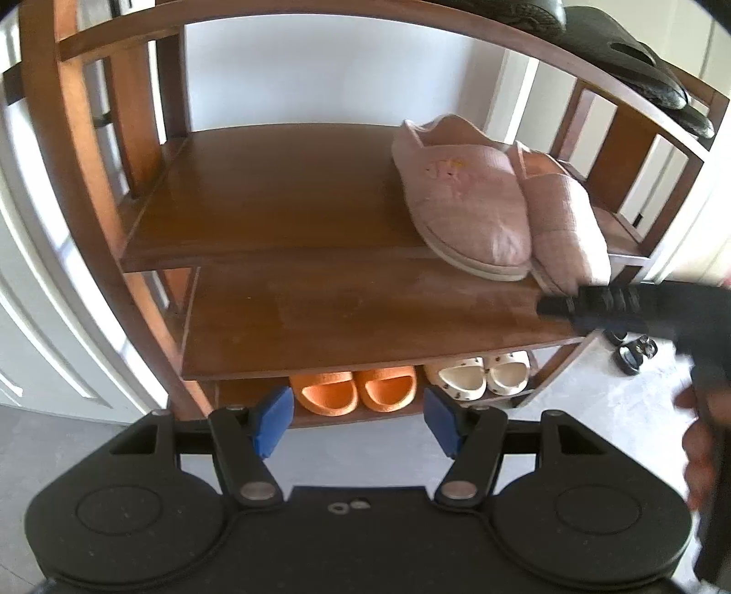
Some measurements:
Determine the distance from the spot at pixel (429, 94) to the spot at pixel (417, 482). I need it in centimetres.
roughly 69.4 centimetres
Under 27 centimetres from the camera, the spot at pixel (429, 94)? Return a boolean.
false
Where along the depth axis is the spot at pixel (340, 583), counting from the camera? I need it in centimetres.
roughly 3.9 centimetres
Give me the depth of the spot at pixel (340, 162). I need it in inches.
roughly 13.2 inches
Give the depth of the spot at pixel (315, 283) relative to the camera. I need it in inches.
roughly 18.2 inches
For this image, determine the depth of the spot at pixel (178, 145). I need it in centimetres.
roughly 34.9 centimetres
